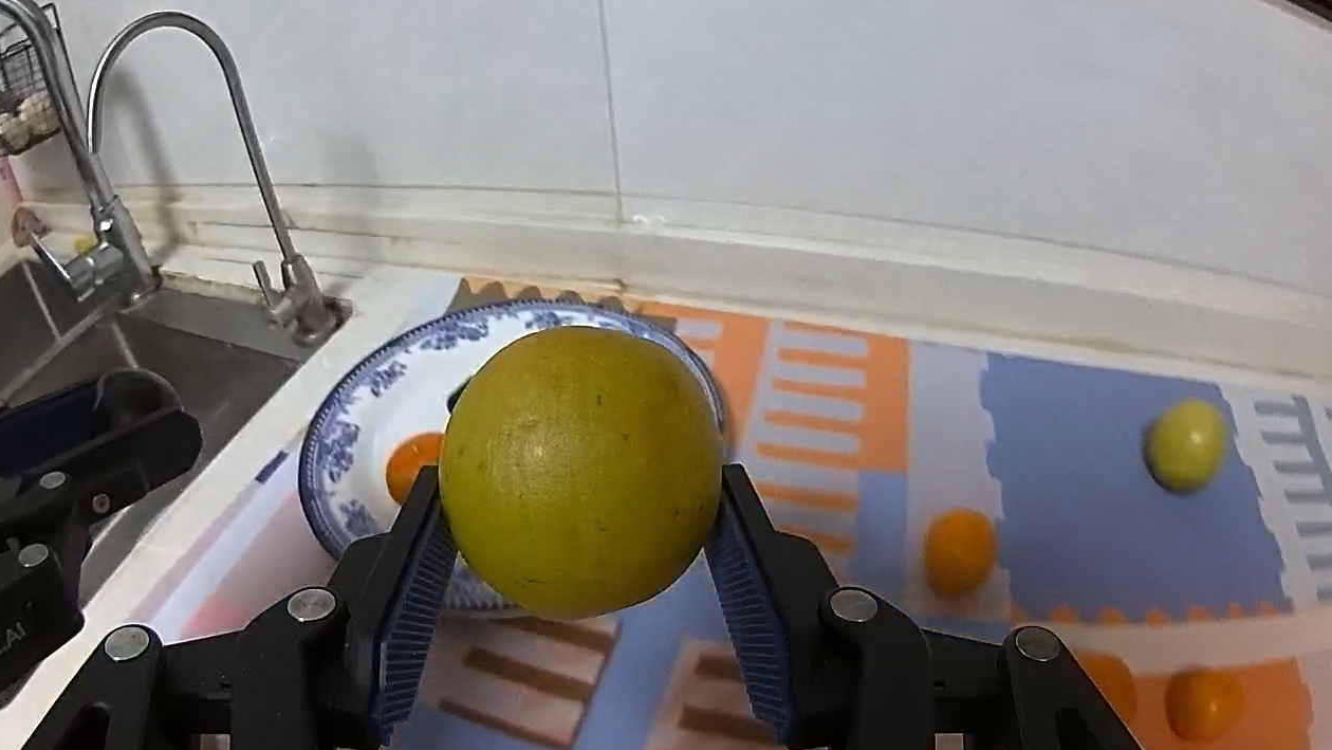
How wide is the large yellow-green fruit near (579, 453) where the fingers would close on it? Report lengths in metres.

Around 0.044 m

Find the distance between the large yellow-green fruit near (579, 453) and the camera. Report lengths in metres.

Around 0.090 m

